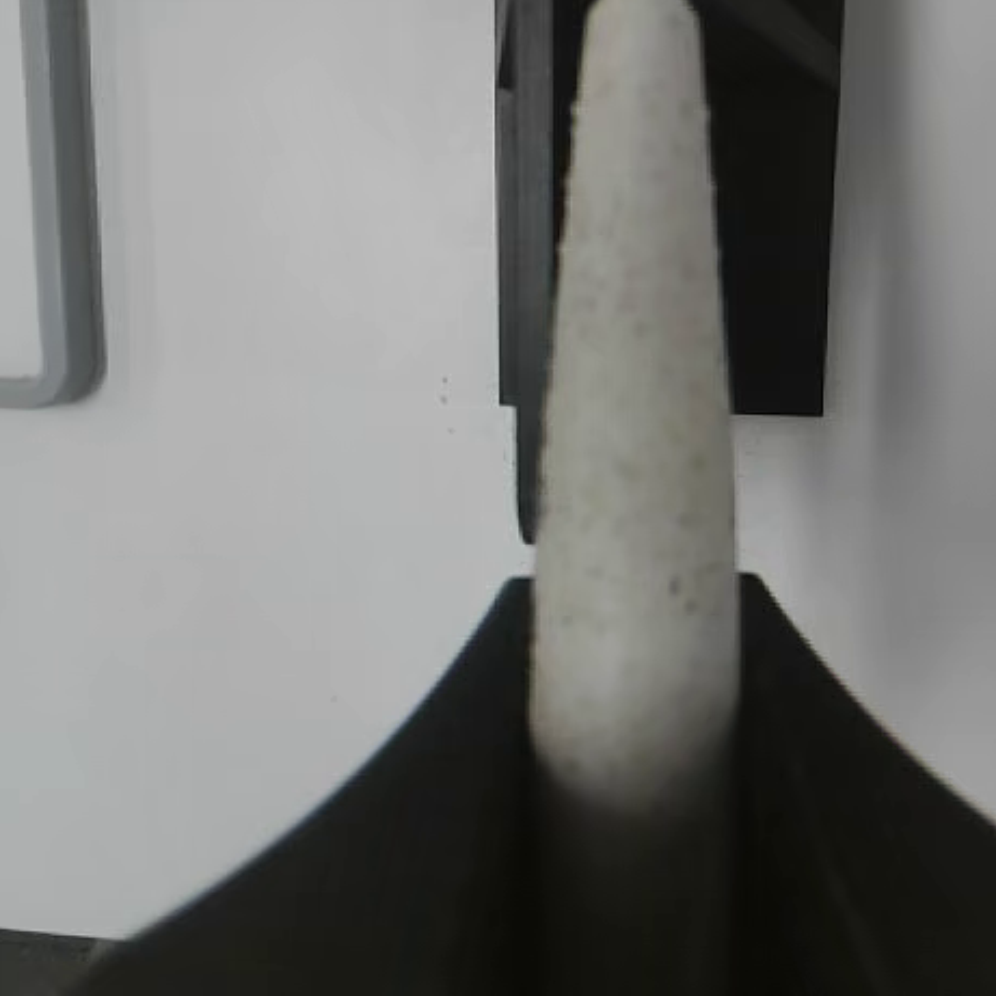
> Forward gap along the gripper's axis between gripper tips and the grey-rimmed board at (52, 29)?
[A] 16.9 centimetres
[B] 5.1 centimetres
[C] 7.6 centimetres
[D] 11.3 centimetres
[A]
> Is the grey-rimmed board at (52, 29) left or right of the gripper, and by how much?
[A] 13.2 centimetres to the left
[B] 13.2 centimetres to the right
[A]
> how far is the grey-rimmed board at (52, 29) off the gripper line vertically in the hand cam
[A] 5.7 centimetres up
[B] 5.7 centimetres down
[A]
